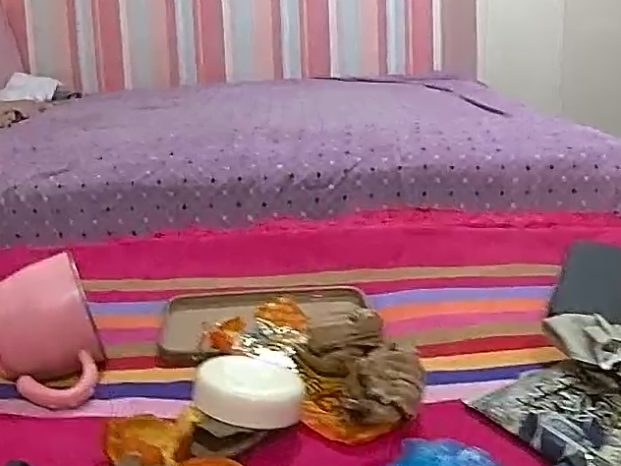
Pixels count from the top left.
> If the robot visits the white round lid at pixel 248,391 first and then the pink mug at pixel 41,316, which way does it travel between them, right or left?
left
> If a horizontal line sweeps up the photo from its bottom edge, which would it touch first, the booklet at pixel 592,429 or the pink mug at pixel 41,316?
the booklet
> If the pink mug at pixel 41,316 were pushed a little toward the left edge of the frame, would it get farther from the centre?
yes
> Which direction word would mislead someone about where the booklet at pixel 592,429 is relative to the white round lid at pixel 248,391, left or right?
left
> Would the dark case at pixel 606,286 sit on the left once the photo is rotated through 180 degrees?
yes
